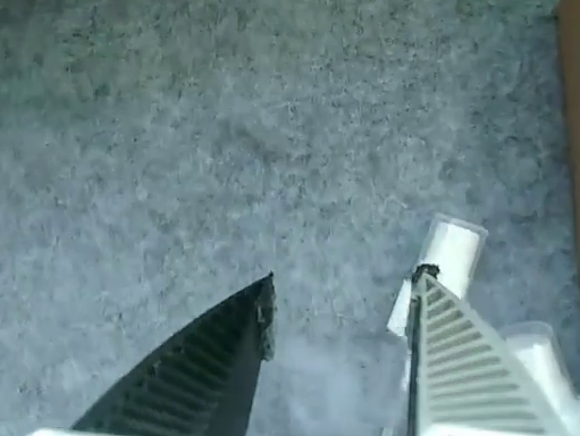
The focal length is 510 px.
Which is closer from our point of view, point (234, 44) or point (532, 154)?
point (532, 154)

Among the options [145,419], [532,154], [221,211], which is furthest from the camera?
[221,211]

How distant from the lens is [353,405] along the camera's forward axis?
18.4 centimetres

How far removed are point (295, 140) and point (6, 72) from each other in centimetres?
12.8

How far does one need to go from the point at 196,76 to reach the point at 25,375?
0.140 meters

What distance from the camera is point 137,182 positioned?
0.202 m

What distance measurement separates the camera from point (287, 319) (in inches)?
7.45

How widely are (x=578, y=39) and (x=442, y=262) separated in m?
0.077

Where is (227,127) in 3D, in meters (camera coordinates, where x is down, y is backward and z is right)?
(-0.034, -0.195, -0.024)

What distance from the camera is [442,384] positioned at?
3.44 inches

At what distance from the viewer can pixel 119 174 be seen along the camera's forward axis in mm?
204

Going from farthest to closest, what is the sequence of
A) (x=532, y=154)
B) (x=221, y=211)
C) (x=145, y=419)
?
(x=221, y=211) > (x=532, y=154) > (x=145, y=419)

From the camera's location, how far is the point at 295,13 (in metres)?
0.191

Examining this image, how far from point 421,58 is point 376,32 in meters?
0.019

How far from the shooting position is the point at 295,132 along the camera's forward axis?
0.623ft

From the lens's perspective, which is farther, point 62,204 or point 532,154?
point 62,204

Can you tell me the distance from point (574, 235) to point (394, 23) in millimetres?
95

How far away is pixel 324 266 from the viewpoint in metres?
0.187

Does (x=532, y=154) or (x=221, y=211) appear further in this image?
(x=221, y=211)

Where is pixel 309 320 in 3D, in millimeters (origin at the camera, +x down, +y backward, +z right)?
(38, -188, 7)

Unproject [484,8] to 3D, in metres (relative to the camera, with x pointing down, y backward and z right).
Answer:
(-0.072, -0.178, 0.067)

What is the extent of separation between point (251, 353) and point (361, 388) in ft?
0.263

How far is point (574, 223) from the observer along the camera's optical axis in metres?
0.170
